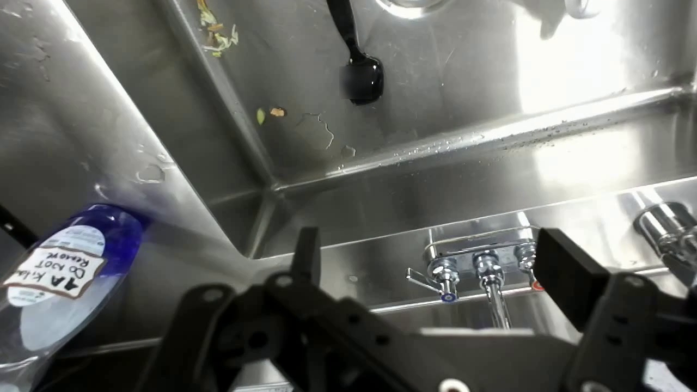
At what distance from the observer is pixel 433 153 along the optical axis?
1.956 ft

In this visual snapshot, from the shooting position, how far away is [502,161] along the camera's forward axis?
545mm

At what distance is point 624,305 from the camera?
0.099 m

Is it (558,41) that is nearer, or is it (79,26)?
(79,26)

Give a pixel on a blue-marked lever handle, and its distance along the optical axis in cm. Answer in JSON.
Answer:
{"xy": [444, 280], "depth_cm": 49.4}

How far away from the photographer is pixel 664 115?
521mm

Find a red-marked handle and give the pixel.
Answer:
(528, 260)

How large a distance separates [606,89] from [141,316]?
76.8 cm

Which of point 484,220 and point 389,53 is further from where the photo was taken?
point 389,53

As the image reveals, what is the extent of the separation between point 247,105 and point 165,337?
530 millimetres

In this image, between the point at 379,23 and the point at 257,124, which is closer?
the point at 379,23

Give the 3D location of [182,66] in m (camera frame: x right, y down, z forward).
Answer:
(-0.221, -0.172, 0.521)

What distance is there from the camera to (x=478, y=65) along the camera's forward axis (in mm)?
528

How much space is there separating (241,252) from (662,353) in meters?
0.488

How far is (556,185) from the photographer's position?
18.81 inches

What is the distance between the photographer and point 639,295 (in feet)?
0.357

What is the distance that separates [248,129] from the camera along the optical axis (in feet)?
1.970

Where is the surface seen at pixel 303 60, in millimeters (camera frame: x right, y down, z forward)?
(-66, -186, 540)

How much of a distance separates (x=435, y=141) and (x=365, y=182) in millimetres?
122
